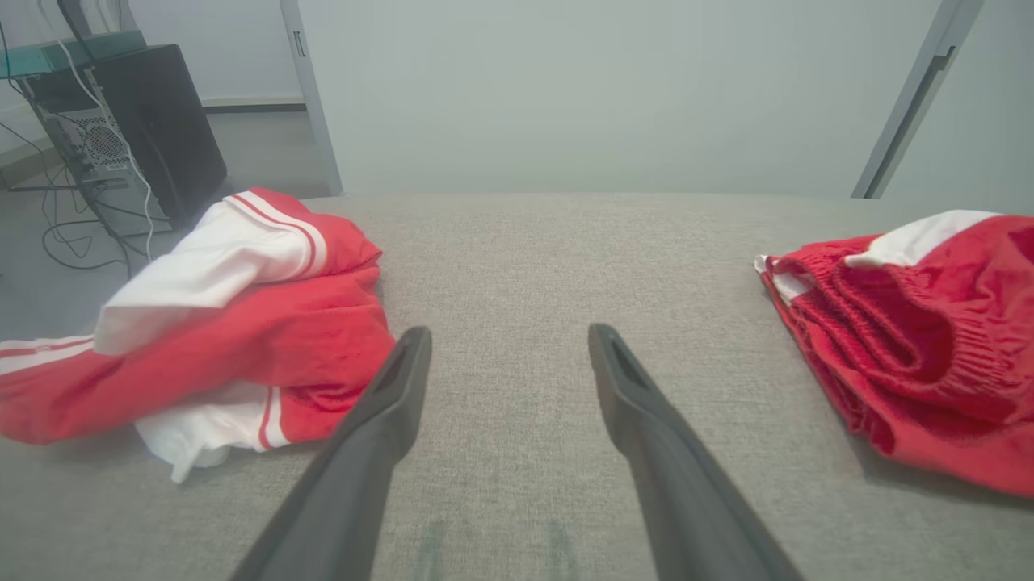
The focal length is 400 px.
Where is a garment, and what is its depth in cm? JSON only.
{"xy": [235, 349], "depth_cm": 15.6}
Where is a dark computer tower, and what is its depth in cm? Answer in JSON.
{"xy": [141, 85], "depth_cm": 90.0}
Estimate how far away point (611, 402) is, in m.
0.085
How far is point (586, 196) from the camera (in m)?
0.399
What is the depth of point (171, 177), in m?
1.037
